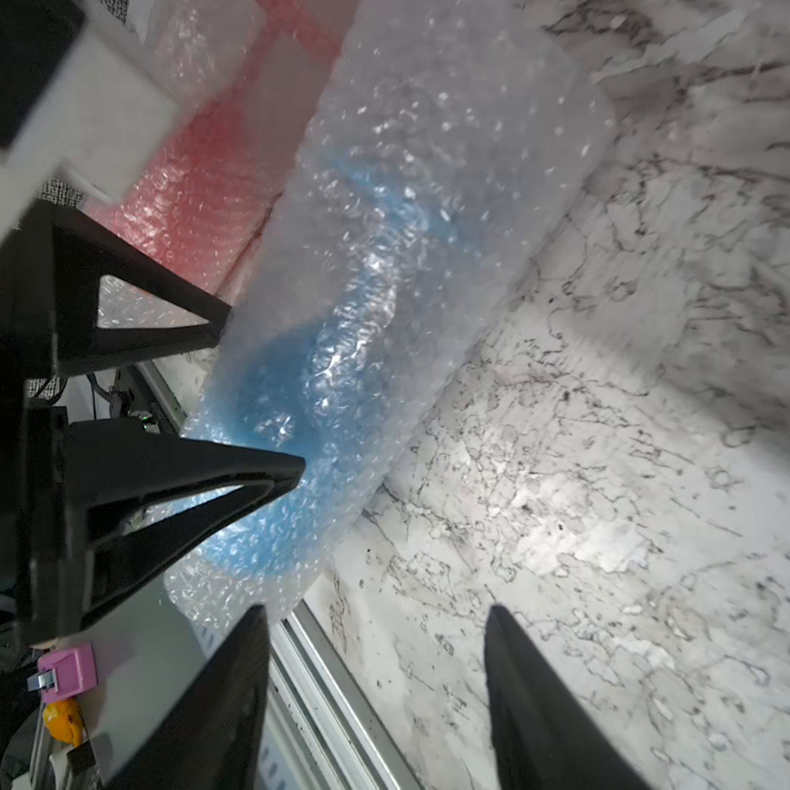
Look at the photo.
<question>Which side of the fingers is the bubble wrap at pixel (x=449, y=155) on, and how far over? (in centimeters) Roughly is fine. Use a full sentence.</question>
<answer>Laterally, the bubble wrap at pixel (x=449, y=155) lies away from the gripper tips by 2 centimeters to the right.</answer>
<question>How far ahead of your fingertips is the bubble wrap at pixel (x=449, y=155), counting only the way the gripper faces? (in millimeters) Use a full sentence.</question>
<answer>Measured along the approach axis, the fingertips are short of the bubble wrap at pixel (x=449, y=155) by 97 millimeters.</answer>
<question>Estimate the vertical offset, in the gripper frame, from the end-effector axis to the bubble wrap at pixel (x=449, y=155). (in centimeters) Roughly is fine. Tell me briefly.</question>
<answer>Move the gripper 9 centimeters up.</answer>
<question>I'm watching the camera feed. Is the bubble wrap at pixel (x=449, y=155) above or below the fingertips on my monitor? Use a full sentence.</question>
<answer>In the camera image, the bubble wrap at pixel (x=449, y=155) is above the fingertips.</answer>
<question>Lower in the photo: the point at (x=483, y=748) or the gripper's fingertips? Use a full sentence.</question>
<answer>In the photo, the point at (x=483, y=748) appears lower than the gripper's fingertips.</answer>
